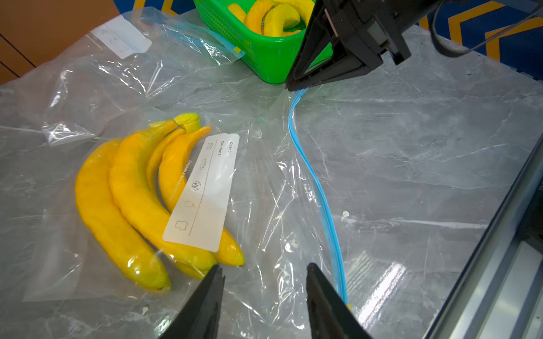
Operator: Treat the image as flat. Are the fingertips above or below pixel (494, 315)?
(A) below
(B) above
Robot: B
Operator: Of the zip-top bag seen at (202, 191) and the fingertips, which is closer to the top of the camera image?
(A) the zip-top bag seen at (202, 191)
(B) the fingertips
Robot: A
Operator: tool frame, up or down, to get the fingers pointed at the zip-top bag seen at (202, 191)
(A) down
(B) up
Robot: A
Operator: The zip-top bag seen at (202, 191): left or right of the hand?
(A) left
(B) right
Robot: A
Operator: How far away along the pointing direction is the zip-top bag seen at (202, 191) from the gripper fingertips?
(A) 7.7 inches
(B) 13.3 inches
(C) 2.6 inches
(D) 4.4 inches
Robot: D
